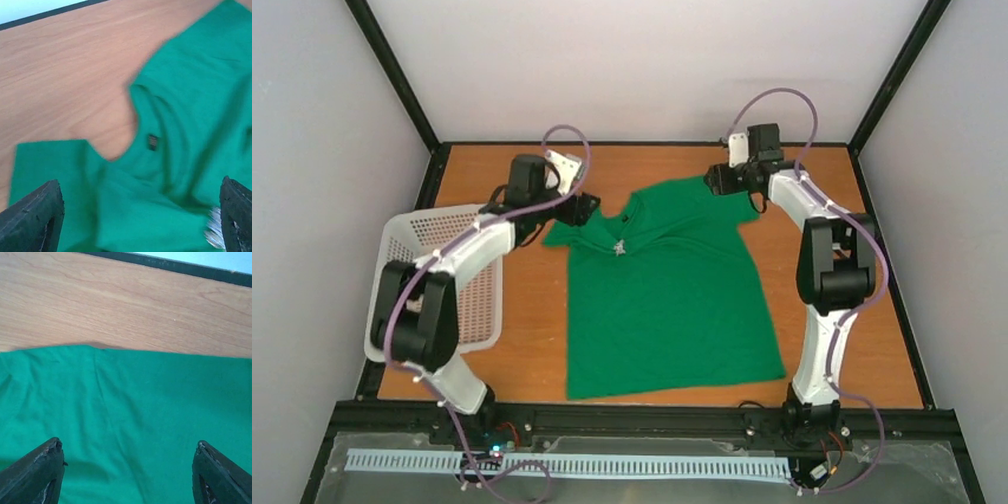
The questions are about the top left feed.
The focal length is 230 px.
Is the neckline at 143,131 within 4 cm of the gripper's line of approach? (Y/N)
N
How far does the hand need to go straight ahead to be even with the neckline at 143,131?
17.5 cm
